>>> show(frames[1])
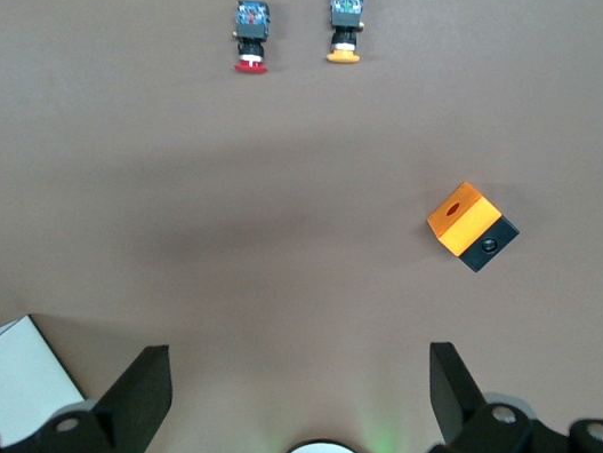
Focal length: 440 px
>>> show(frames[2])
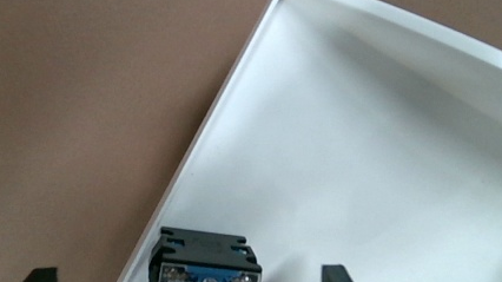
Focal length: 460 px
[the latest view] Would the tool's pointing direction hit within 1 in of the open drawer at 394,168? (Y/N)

N.

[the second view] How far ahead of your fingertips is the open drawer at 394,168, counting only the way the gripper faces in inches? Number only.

0.6

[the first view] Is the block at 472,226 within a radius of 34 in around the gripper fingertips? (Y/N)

Y.

